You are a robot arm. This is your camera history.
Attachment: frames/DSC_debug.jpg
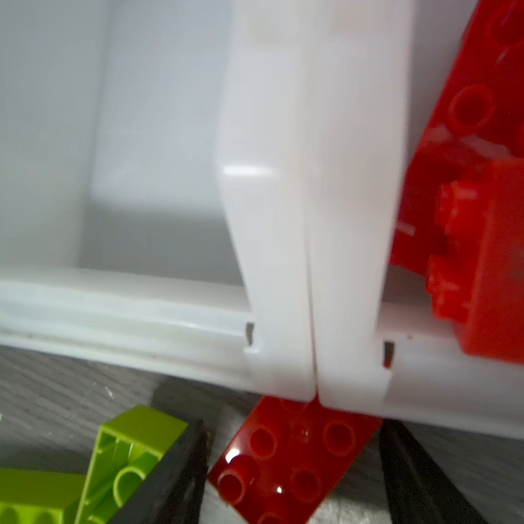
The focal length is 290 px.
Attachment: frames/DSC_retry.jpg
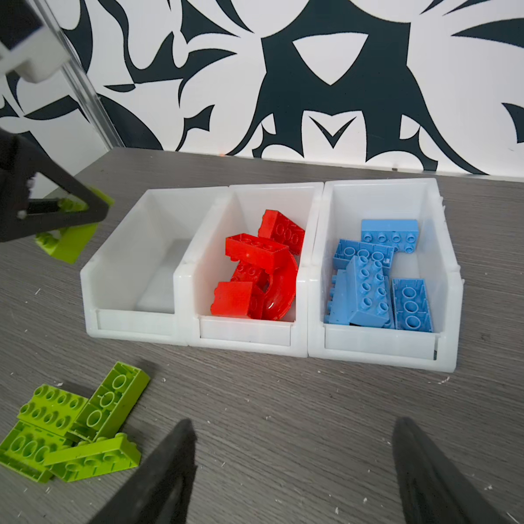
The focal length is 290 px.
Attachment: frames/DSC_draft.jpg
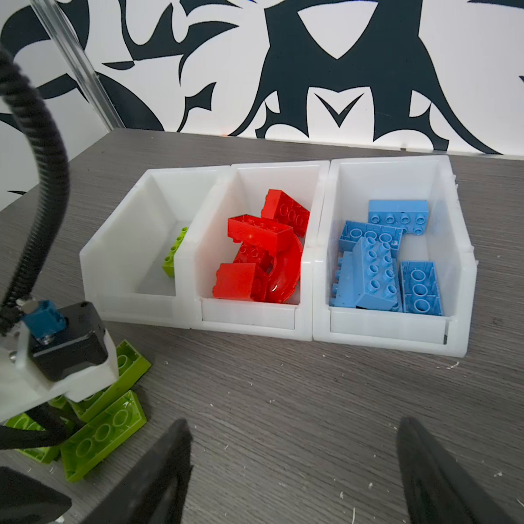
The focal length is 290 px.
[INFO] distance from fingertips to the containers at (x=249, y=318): 17.5 cm.
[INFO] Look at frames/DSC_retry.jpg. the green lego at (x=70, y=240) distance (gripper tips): 26.1 cm.
